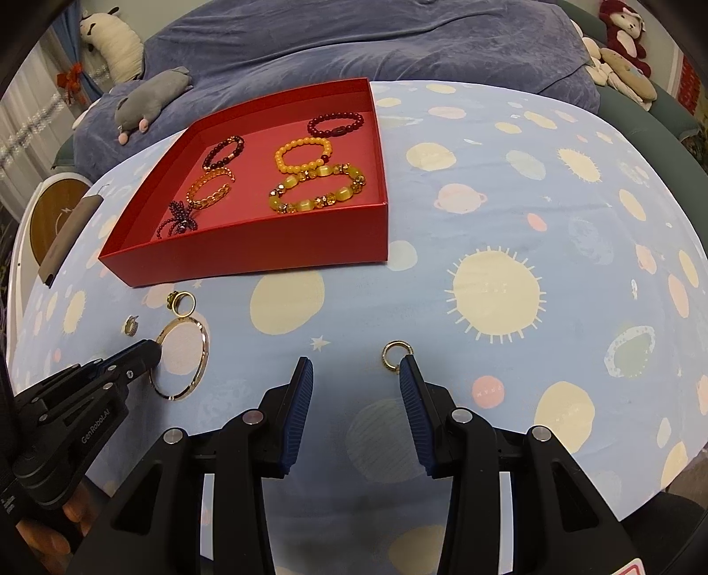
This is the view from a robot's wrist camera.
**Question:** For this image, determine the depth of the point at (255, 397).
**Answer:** The distance between the lens and the point at (255, 397) is 14.6 centimeters.

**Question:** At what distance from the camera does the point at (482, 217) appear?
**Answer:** The point at (482, 217) appears at a camera distance of 18.6 centimeters.

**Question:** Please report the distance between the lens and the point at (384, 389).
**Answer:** From where the picture was taken, the point at (384, 389) is about 14.1 centimeters away.

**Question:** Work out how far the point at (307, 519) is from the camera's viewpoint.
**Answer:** Looking through the camera, the point at (307, 519) is about 10.9 centimeters away.

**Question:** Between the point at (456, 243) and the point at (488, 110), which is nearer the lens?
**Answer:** Between the point at (456, 243) and the point at (488, 110), the nearer to the camera turns out to be the point at (456, 243).

